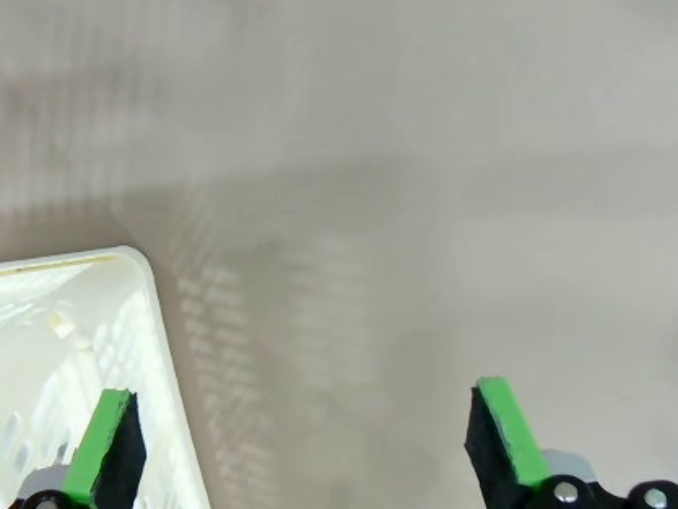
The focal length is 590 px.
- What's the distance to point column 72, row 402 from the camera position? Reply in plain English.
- 20.3 cm or so.
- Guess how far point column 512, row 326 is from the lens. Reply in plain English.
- Roughly 30.3 cm from the viewpoint.
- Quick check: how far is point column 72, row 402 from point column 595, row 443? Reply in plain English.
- I'd say 28.8 cm.
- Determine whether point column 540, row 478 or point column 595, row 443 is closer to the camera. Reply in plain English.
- point column 540, row 478
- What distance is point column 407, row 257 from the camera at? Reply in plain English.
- The camera is 29.4 cm from point column 407, row 257.
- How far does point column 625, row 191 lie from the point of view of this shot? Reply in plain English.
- Maybe 28.1 cm.
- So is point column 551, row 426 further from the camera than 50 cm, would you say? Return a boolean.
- false
